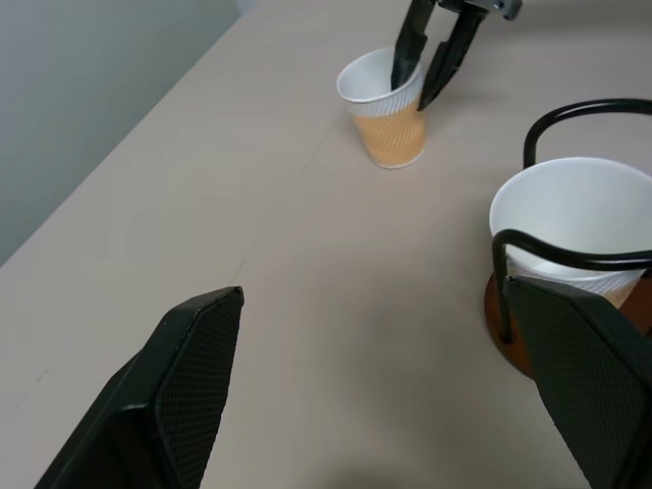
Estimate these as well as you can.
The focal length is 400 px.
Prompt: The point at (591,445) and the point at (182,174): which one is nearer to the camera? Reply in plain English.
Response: The point at (591,445).

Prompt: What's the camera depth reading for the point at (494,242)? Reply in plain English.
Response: The camera is 18.3 centimetres from the point at (494,242).

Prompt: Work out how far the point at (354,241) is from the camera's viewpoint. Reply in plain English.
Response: Roughly 34.2 centimetres from the viewpoint.

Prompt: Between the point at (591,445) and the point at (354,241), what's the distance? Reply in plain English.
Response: Just about 27.5 centimetres.

